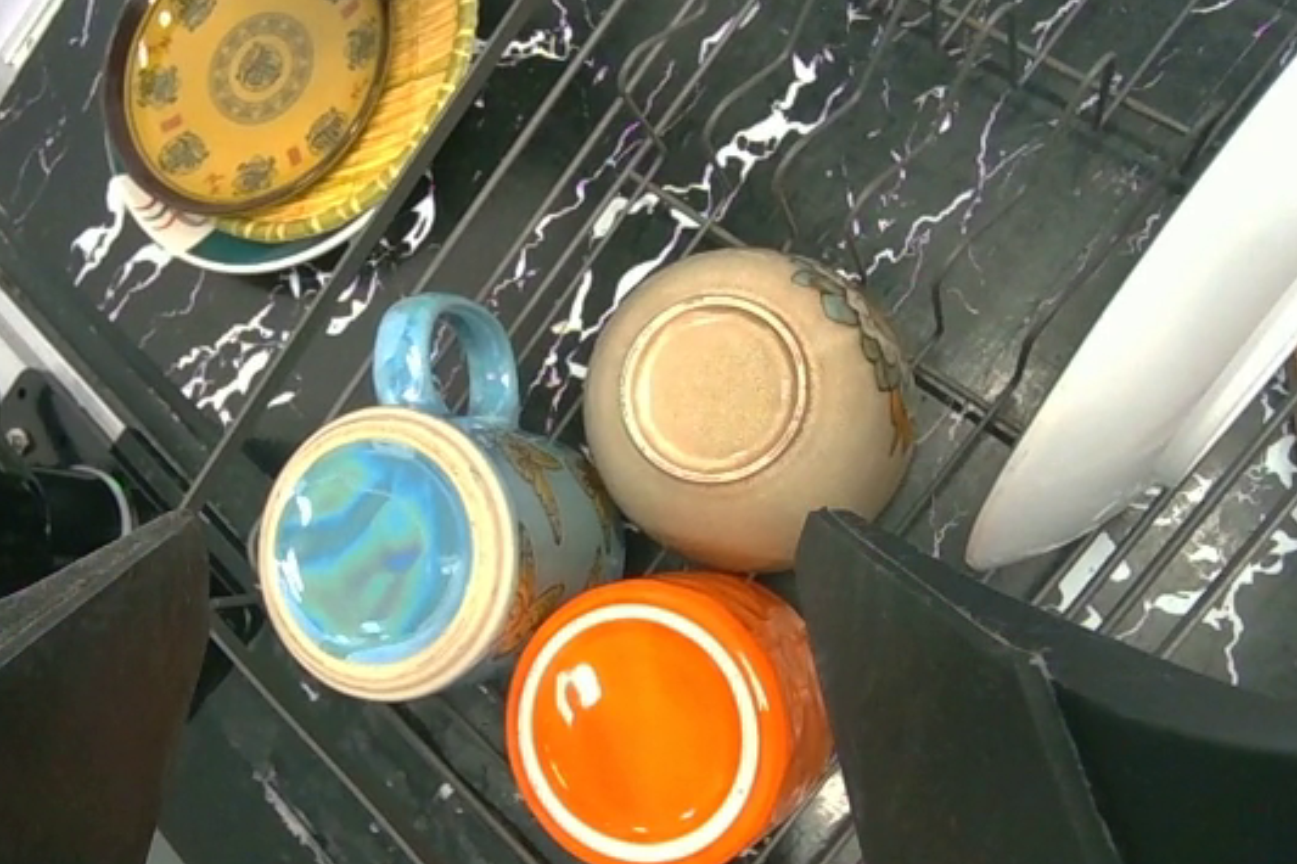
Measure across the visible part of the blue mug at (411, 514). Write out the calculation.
True size: about 8.3 cm
Edge pixels: (349, 417), (505, 661)
Apparent size = sqrt((505 - 349)^2 + (661 - 417)^2) = 290 px
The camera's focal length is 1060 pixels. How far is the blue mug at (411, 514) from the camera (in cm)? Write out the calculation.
Depth = focal length * true size / apparent size = 1060 * 8.3 / 290 = 30.3 cm
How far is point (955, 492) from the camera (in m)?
0.371
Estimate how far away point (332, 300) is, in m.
0.439
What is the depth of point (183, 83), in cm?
51.0
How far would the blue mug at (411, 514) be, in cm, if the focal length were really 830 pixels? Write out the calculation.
Depth = focal length * true size / apparent size = 830 * 8.3 / 290 = 23.8 cm
